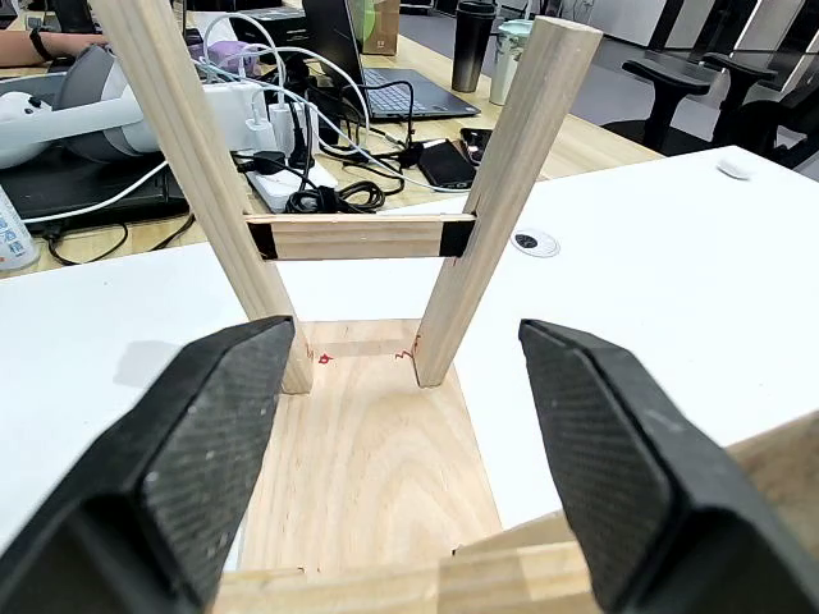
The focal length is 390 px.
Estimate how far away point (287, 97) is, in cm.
50.2
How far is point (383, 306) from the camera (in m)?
0.368
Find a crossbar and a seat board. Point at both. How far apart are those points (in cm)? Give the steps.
Crossbar: at (360, 236), depth ~ 21.2 cm
Seat board: at (365, 475), depth ~ 24.9 cm
Offset across the image ~ 14.6 cm
Depth offset = 24.9 - 21.2 = 3.7 cm
Straight-line distance = sqrt(offset across the image**2 + depth offset**2) = sqrt(14.6**2 + 3.7**2) = 15.1 cm
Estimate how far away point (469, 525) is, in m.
0.234
